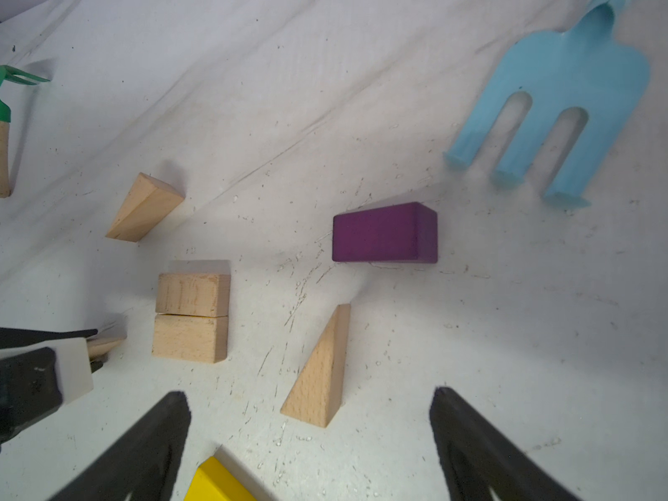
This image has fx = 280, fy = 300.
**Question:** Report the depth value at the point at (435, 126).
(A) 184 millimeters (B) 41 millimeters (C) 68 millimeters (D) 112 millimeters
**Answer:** A

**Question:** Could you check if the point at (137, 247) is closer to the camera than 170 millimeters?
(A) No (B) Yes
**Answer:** A

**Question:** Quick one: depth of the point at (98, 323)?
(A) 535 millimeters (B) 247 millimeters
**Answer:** B

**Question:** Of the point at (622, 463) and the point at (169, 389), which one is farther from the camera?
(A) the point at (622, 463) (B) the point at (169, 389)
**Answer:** B

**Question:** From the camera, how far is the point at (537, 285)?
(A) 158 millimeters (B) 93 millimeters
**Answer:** A

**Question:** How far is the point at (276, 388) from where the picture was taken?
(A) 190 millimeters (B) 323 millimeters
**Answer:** A

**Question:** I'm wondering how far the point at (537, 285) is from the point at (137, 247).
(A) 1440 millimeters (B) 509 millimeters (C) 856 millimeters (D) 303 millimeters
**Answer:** D

